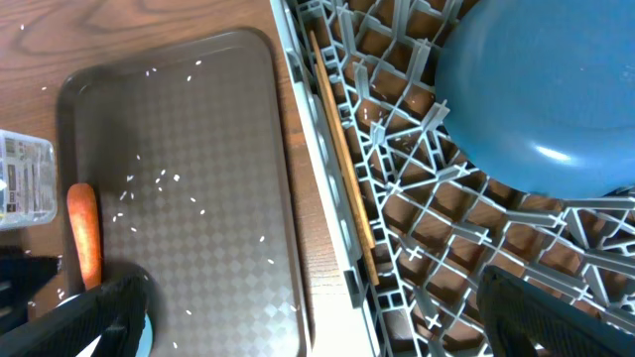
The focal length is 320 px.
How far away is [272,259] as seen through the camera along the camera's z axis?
1.187ft

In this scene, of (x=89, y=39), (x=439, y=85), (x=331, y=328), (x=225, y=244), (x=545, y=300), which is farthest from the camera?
(x=89, y=39)

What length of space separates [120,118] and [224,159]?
15.7 centimetres

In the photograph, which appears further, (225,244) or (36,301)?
(36,301)

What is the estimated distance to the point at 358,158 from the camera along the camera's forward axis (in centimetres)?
34.3

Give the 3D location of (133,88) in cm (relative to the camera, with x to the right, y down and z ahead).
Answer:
(-23.4, -11.4, 41.3)

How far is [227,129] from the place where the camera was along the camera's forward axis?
1.260 ft

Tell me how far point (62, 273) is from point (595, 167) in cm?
57.6

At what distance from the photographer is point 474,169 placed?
0.317 m

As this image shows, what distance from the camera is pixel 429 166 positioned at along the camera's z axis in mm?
329

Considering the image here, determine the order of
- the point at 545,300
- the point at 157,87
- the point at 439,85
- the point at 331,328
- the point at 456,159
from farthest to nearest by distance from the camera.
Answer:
the point at 157,87 > the point at 331,328 > the point at 456,159 > the point at 439,85 > the point at 545,300

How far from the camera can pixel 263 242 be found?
36.5cm

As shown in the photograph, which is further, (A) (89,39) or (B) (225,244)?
(A) (89,39)

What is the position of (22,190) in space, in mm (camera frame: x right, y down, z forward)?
(-346, 16, 377)

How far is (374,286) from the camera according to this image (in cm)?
32.5

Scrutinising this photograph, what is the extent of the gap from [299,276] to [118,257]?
23.2 cm

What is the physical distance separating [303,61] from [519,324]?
11.12 inches

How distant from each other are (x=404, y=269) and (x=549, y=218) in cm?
14.0

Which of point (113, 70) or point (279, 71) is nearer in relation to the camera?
point (279, 71)

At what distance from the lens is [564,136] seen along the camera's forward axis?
0.226m

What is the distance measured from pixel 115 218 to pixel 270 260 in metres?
0.210

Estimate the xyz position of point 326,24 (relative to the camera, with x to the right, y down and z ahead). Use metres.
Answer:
(0.014, -0.169, 0.356)

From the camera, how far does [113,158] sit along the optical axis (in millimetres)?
411
